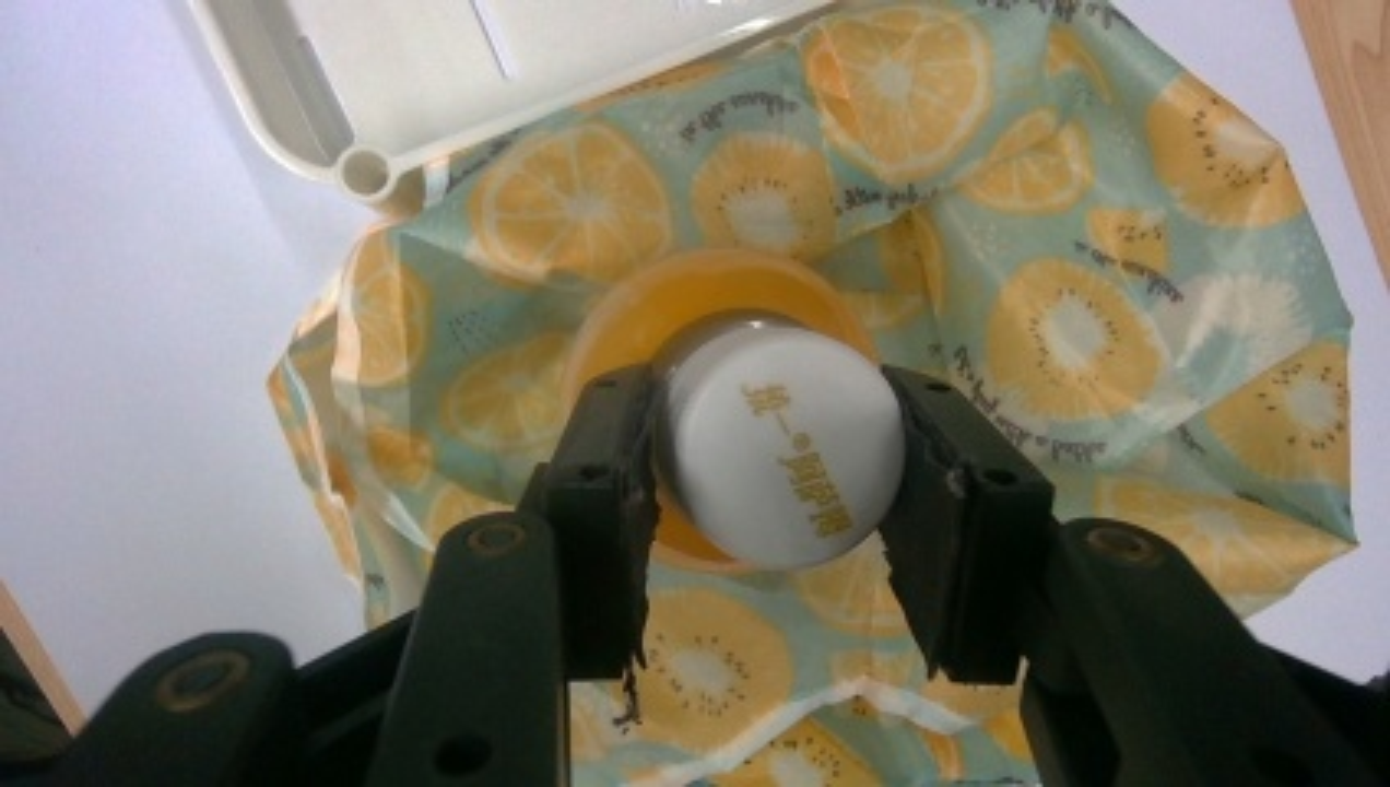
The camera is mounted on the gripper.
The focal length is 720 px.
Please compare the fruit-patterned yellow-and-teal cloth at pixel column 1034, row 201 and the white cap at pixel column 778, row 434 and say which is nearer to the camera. the white cap
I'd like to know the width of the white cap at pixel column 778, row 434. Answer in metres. about 0.031 metres
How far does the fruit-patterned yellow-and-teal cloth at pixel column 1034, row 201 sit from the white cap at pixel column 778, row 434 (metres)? about 0.161 metres
